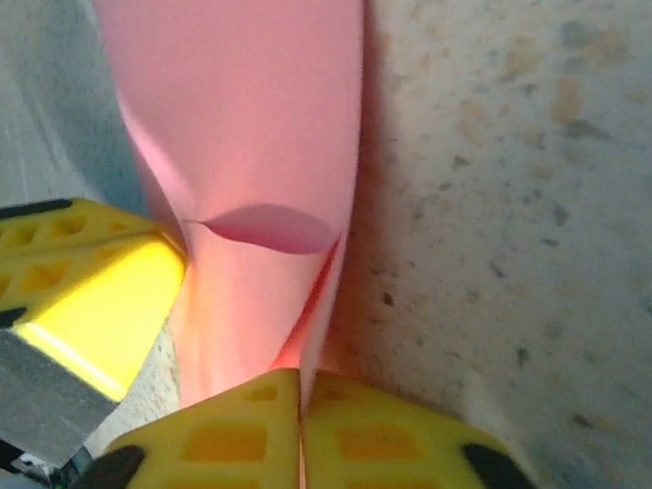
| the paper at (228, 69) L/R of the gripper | left |
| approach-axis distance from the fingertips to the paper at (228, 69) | 1.3 inches |
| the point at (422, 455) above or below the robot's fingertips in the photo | below |
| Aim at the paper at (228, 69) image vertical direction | up |
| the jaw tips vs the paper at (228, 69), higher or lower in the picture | lower |
